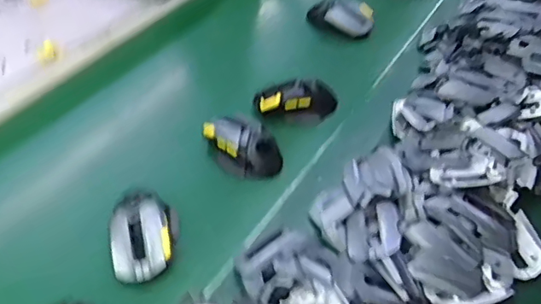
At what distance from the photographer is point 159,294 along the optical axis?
1.150 metres

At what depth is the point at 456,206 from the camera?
56.3 cm

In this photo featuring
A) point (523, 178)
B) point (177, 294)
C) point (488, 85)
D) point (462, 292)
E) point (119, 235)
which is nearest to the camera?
point (462, 292)

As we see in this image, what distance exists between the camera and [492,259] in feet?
1.757

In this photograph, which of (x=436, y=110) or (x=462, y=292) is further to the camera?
(x=436, y=110)

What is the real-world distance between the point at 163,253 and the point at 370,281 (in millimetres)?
211

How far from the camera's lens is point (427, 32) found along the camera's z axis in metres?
0.859

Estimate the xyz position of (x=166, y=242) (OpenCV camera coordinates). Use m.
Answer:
(-0.107, 0.093, 0.550)

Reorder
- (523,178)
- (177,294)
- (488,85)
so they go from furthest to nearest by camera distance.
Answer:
(177,294) > (488,85) > (523,178)

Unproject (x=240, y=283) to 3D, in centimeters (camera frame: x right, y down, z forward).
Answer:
(-3.0, 13.2, 52.8)

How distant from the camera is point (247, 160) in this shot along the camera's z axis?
65.1 centimetres

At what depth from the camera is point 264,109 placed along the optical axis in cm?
72.5

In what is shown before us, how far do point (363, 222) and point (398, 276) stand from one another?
0.074m

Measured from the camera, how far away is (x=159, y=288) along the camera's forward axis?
45.79 inches

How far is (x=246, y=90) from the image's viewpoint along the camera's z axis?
4.108 feet

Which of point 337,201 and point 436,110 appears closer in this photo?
point 337,201

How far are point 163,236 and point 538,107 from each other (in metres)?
0.531

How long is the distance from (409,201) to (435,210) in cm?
3.5

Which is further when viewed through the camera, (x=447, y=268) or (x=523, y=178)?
(x=523, y=178)

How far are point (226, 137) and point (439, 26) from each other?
446 millimetres

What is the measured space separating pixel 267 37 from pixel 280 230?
0.965 metres

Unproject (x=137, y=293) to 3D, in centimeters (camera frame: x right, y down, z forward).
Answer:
(-28.2, 30.1, 113.8)

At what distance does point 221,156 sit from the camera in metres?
0.673
